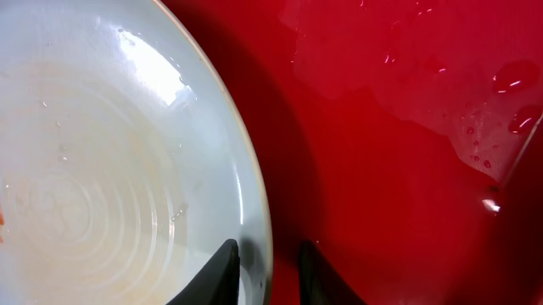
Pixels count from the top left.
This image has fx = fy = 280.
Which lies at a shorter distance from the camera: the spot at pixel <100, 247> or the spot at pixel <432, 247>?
The spot at pixel <432, 247> is in front.
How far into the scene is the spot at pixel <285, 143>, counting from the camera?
Somewhere near 9.3 cm.
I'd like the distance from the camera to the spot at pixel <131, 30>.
Looks like 9.4 cm.
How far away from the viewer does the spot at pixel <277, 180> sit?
9.6 cm or so.
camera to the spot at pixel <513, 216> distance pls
About 8.3 cm from the camera.
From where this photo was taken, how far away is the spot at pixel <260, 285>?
Approximately 9.0 cm.
